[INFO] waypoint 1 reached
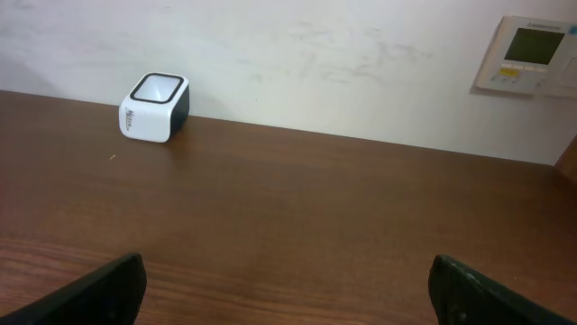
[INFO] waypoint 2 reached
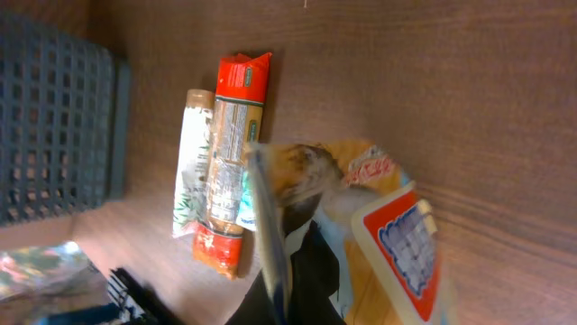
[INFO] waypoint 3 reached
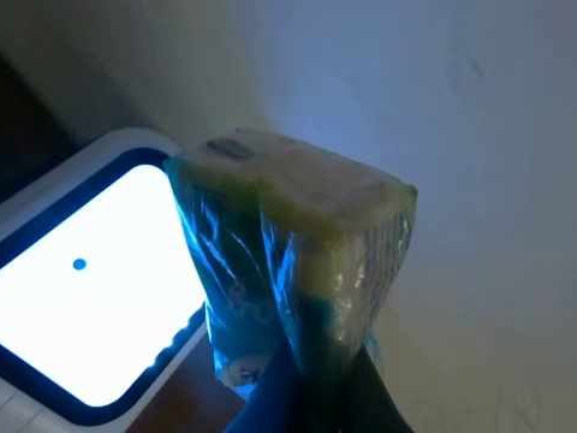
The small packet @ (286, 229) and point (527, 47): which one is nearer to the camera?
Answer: the small packet @ (286, 229)
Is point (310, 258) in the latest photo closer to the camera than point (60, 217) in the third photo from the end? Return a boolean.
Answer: true
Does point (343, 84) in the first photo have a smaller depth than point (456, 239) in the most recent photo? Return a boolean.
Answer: false
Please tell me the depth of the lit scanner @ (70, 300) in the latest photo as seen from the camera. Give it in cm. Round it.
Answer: ~14 cm
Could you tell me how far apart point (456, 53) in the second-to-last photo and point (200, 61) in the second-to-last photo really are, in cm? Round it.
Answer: ~39 cm
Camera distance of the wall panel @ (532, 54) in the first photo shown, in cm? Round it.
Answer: ~53 cm
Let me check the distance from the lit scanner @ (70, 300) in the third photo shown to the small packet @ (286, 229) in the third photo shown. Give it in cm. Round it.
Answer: ~10 cm
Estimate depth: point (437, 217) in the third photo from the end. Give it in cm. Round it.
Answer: ~42 cm
